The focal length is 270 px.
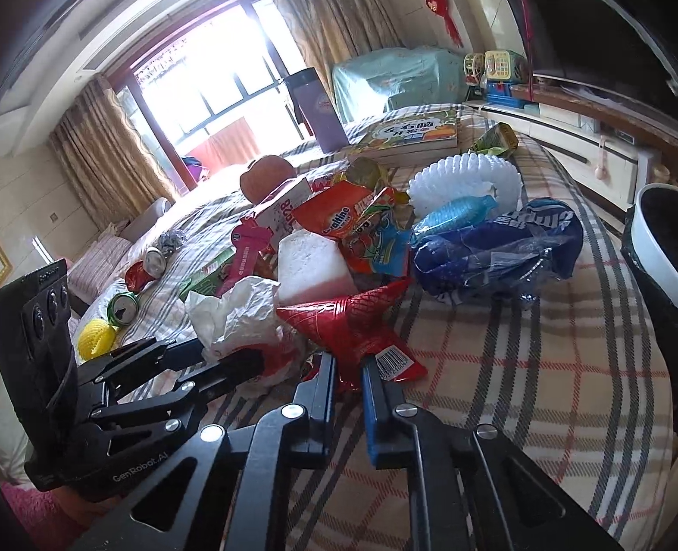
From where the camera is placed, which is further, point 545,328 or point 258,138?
point 258,138

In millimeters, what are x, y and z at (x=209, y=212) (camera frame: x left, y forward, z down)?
(298, 549, -147)

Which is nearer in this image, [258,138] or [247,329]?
[247,329]

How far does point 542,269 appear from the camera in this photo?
0.10 meters

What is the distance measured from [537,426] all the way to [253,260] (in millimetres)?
226

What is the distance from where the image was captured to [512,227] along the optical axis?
0.11 meters

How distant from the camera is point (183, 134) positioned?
3056 mm

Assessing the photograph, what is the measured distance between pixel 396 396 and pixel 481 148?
0.938 feet

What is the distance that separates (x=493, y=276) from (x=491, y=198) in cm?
6.1

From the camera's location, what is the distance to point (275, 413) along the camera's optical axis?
74 mm

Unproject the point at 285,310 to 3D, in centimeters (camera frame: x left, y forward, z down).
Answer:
(2.7, 13.1, 1.7)

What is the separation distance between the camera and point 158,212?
1999 mm

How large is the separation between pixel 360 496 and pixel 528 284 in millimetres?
130

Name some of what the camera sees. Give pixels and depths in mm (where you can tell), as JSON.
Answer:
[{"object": "blue plastic bag", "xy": [495, 250], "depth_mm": 114}, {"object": "red snack wrapper", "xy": [353, 323], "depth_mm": 122}, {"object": "yellow foam net", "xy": [96, 338]}]

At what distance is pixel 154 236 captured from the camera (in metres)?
1.52

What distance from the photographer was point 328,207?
195 mm

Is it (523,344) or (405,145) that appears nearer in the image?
(523,344)

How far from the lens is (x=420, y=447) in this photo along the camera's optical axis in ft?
0.19
